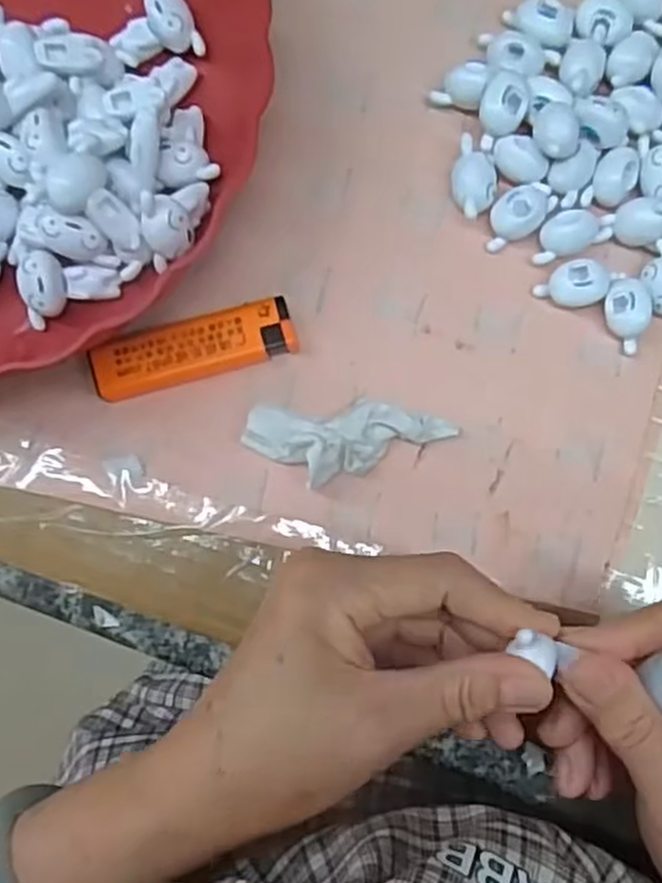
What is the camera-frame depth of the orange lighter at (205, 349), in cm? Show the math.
Edge pixels: (92, 377), (293, 324)
Actual size across the view ~ 8.3 cm
Size in pixels = sqrt((293 - 92)**2 + (377 - 324)**2) = 208 px
Focal length ~ 760 px
Depth = focal length * actual size / size in pixels = 760 * 8.3 / 208 = 30.3 cm
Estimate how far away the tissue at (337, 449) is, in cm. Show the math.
Edge pixels: (242, 442), (459, 430)
Actual size across the view ~ 8.6 cm
Size in pixels = sqrt((459 - 242)**2 + (442 - 430)**2) = 217 px
Depth = focal length * actual size / size in pixels = 760 * 8.6 / 217 = 30.1 cm
